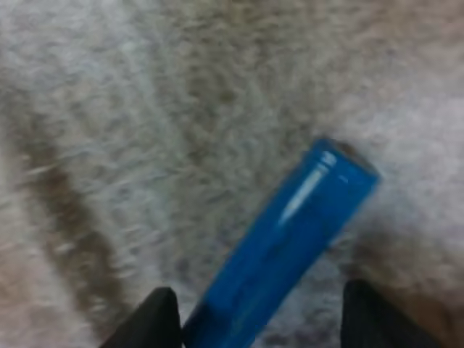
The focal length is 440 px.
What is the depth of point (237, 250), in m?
0.106
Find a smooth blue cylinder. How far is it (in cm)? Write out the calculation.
Pixel: (322, 192)
Endpoints: (248, 232), (302, 274)
Span in pixels = √((302 − 248)² + (274 − 232)²) = 68 px
Real span ≈ 1.6 cm
Distance = focal length × real span / span in pixels = 440 × 1.6 / 68 = 10.4 cm
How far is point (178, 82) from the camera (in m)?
0.113
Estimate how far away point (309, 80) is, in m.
0.106
